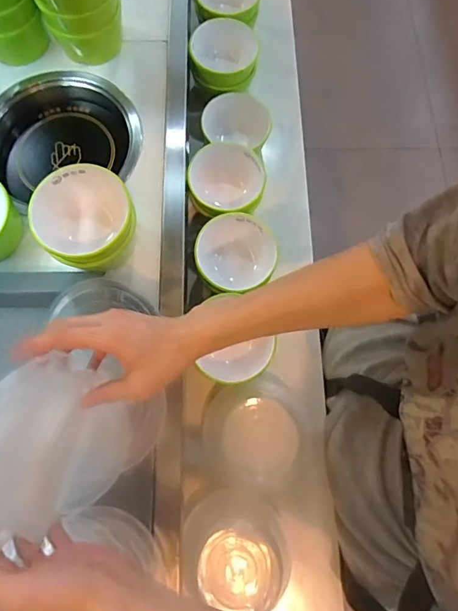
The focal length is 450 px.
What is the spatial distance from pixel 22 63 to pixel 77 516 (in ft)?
1.979

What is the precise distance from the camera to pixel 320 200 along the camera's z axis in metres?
1.555

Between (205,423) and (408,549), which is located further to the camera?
(205,423)

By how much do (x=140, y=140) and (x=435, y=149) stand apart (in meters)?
1.350

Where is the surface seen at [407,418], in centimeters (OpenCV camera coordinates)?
(15.5, 9.3, 41.9)

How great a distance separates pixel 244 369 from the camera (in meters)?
0.643

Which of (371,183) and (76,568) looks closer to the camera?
(76,568)

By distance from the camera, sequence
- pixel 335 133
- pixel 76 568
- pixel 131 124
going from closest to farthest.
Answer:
pixel 76 568 → pixel 131 124 → pixel 335 133

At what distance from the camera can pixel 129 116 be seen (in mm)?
601

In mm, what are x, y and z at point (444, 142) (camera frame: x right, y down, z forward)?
(781, -600, 1591)

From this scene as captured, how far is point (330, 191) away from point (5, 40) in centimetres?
119.4

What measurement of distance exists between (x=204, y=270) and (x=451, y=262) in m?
0.322

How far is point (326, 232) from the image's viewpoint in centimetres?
156.9

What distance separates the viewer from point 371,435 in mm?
511

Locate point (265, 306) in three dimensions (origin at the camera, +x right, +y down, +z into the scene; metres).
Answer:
(0.033, -0.003, 0.417)

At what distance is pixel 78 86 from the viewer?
62.1cm

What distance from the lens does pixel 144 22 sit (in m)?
0.649

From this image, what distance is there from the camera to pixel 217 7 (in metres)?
0.710

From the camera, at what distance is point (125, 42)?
627 millimetres

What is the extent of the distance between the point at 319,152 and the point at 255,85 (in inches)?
31.87

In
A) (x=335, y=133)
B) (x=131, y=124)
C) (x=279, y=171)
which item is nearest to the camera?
(x=131, y=124)

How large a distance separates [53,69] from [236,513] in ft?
2.190
